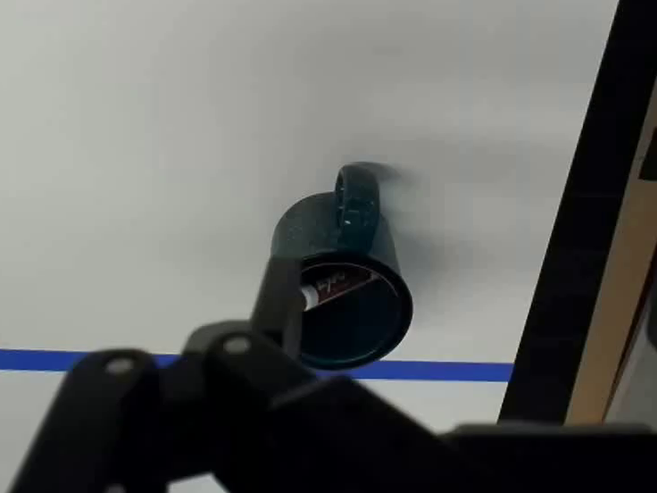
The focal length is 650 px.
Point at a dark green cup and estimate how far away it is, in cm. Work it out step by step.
Position in the image: (334, 234)
Opposite edges: (319, 194), (365, 364)
Span in pixels = sqrt((365 - 319)^2 + (364 - 194)^2) = 176 px
True span: about 12.8 cm
Distance = focal length * true span / span in pixels = 650 * 12.8 / 176 = 47.3 cm
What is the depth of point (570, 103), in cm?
47.7
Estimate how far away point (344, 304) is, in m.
0.487
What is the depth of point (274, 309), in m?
0.130
